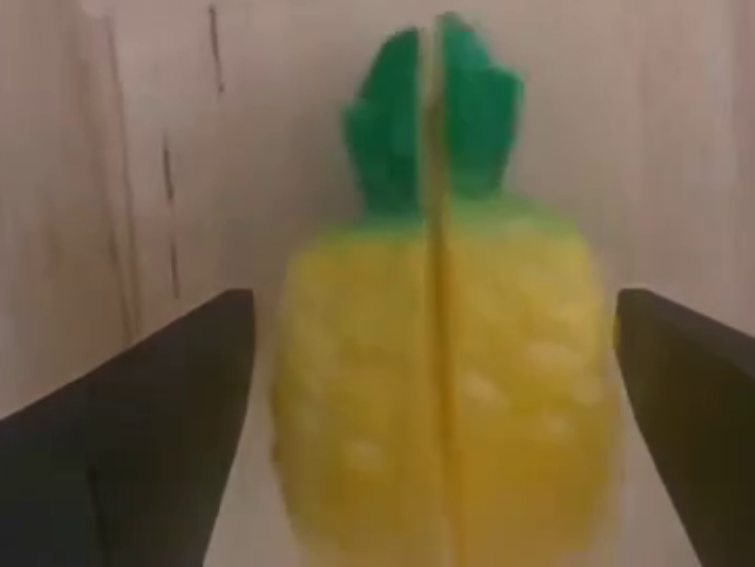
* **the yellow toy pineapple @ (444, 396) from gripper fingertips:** 3 cm.
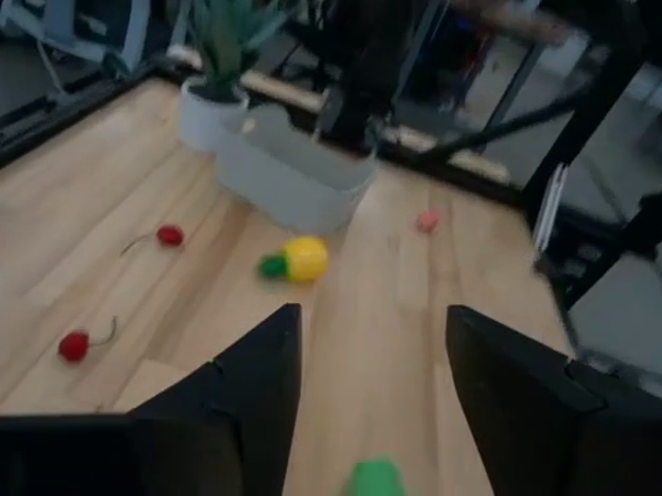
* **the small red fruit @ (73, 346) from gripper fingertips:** 34 cm.
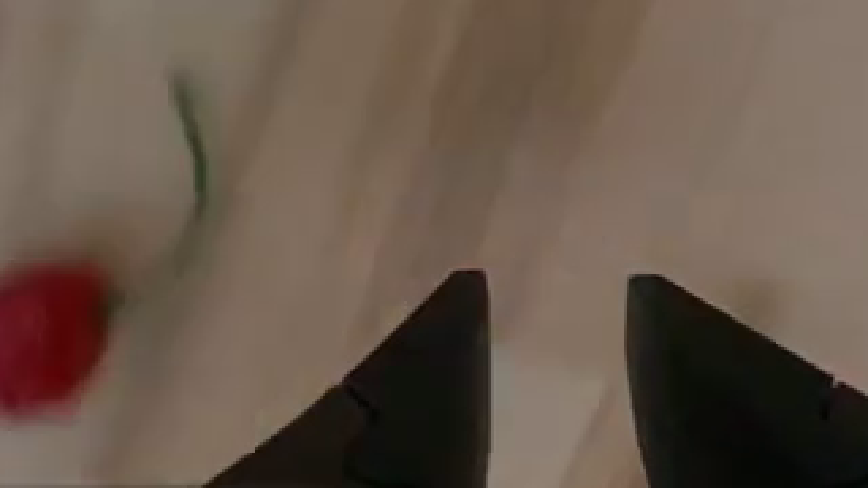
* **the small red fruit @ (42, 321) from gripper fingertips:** 8 cm.
